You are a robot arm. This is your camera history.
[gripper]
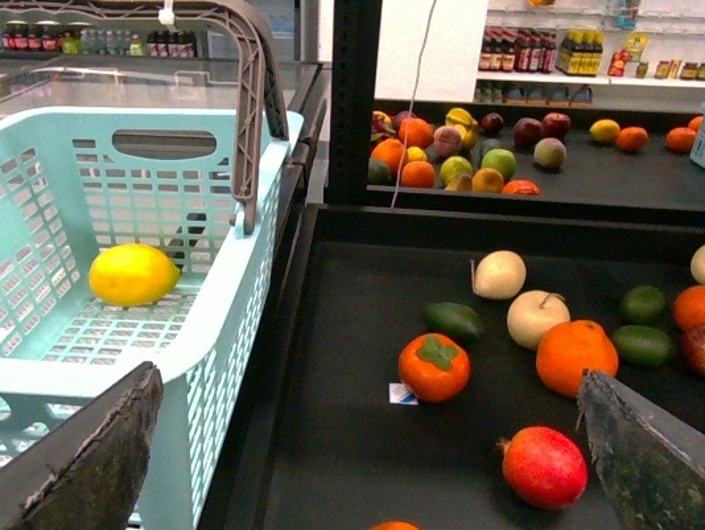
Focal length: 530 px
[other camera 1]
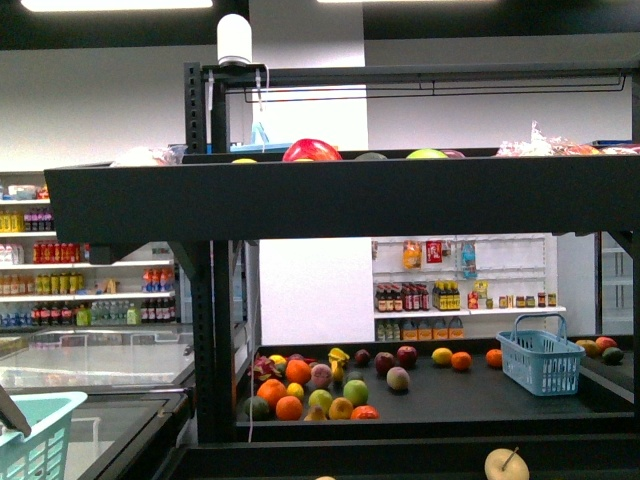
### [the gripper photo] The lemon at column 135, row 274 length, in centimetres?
about 8.7 centimeters

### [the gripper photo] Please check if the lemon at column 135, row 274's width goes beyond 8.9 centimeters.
no

